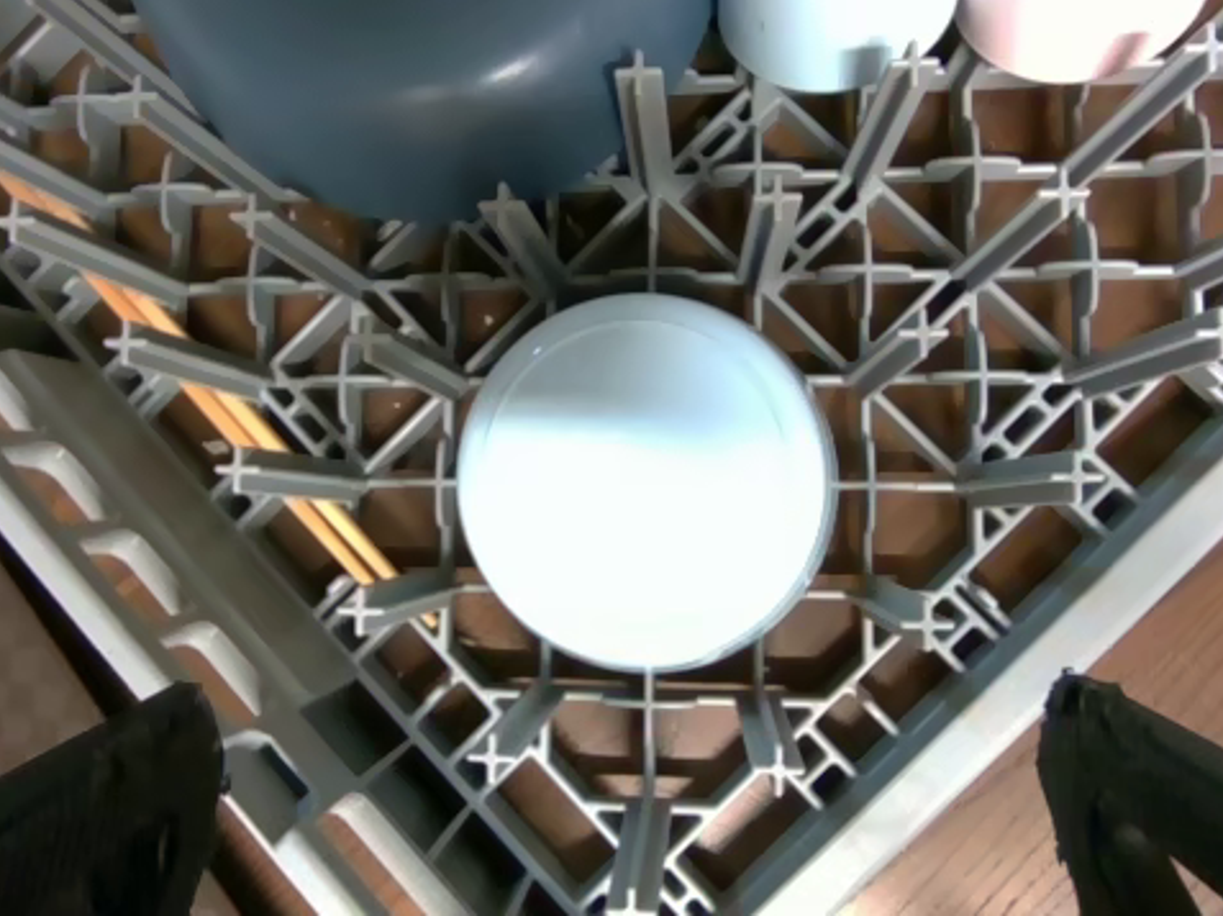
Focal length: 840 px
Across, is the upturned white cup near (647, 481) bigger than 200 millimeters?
No
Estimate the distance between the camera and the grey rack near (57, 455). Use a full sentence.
As far as I can tell, the grey rack near (57, 455) is 266 millimeters from the camera.
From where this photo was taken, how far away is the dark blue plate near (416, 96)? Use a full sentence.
The distance between the camera and the dark blue plate near (416, 96) comes out to 229 millimeters.
